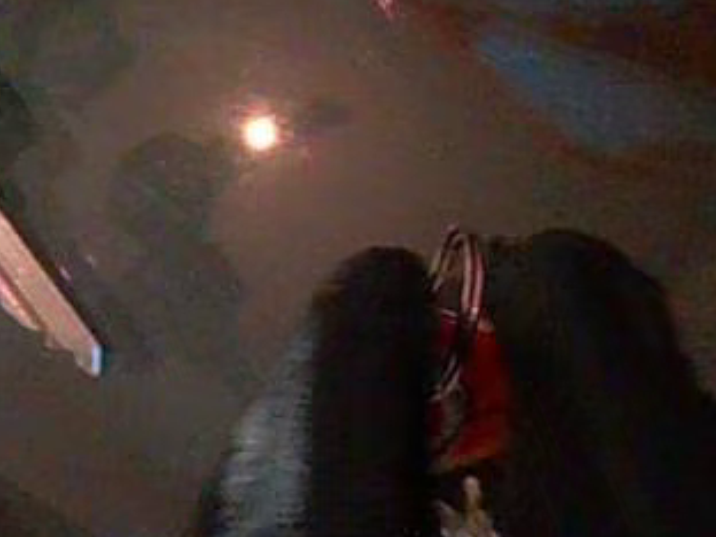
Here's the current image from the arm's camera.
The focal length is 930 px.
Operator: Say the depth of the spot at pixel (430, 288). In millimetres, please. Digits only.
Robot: 91
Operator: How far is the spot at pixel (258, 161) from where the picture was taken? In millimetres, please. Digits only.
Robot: 137
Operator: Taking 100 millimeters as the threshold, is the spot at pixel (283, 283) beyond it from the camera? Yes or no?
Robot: yes
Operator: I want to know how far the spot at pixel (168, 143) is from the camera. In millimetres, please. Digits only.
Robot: 139
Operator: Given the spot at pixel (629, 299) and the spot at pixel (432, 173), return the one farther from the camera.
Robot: spot at pixel (432, 173)
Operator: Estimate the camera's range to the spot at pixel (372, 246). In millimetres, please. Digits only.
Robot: 133
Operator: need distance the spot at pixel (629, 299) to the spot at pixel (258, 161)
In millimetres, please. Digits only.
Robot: 71
